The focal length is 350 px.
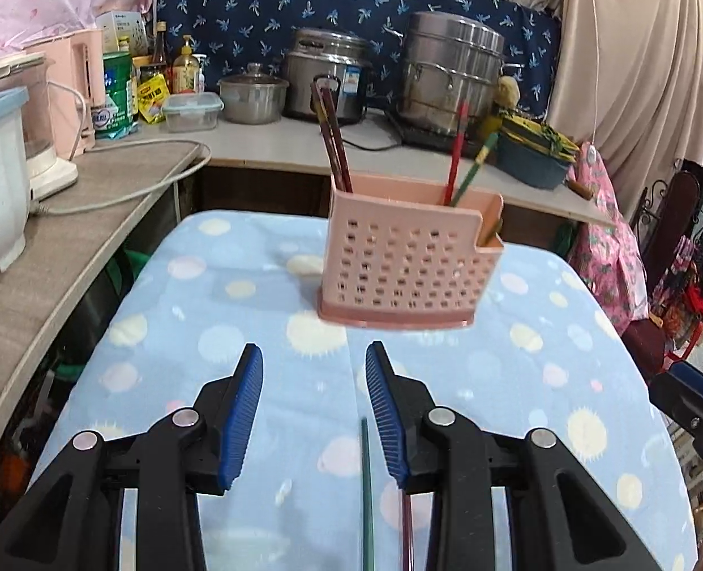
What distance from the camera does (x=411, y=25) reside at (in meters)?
0.710

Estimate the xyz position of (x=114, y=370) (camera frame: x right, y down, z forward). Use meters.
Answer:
(-0.218, 0.085, 0.264)

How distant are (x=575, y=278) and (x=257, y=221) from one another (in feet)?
1.819

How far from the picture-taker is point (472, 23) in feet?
2.063

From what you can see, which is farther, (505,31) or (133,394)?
(505,31)

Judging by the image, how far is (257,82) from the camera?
73.3cm

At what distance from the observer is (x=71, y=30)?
1.455ft

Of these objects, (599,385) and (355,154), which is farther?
(355,154)

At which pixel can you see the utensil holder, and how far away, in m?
[406,264], 0.329 m

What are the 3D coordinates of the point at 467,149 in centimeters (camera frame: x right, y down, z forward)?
(31.6, -35.3, 83.7)

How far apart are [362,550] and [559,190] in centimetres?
99.1

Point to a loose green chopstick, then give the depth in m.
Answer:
[367,516], 0.219 m

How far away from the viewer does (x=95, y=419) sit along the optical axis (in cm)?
22.3

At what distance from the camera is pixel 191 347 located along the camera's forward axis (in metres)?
0.308

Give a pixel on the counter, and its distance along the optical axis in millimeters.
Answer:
(267, 145), 678 millimeters

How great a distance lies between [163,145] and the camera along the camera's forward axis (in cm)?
54.7

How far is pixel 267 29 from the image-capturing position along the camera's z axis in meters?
0.894

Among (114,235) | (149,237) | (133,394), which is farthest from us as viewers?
(149,237)

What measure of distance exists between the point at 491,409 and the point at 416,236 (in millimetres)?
185

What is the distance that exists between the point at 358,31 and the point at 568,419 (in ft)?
3.817

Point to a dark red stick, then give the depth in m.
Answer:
(407, 544), 0.203 m
